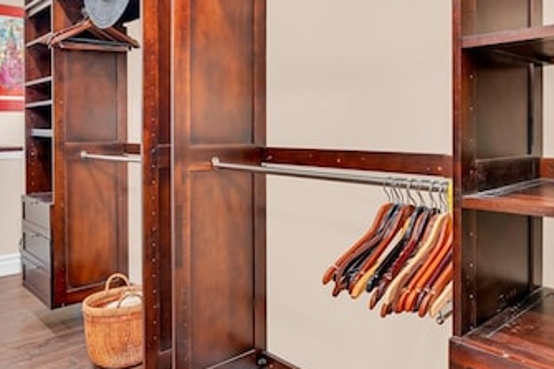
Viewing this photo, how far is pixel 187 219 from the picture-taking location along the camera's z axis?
85.9 inches

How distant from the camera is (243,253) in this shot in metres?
2.40

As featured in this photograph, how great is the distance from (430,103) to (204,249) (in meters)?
1.15

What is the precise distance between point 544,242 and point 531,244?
0.05 metres

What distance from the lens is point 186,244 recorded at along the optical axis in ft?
7.21

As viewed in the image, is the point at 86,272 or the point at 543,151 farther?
the point at 86,272

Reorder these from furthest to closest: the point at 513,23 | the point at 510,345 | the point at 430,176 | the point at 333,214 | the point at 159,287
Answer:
the point at 159,287 → the point at 333,214 → the point at 430,176 → the point at 513,23 → the point at 510,345

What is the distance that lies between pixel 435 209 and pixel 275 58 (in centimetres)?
117

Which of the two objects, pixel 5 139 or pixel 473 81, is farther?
pixel 5 139

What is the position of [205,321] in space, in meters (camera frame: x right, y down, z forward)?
(-0.28, 0.57, 2.30)

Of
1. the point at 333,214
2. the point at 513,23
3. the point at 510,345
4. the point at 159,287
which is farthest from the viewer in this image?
the point at 159,287

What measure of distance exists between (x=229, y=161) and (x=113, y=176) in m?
1.67

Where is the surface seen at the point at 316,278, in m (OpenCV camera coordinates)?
(0.18, 0.40, 2.22)

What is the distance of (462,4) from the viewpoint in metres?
1.03

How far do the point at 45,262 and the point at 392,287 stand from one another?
116 inches

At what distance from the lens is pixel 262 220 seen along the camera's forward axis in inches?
96.0

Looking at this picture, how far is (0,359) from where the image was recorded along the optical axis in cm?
315

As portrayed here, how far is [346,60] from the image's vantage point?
6.49 ft

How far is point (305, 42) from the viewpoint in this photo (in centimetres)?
216

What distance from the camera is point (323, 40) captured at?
2072 mm

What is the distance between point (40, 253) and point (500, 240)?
334 cm

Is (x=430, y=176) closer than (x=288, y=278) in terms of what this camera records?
Yes

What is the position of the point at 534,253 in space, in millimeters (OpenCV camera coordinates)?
(728, 199, 1345)
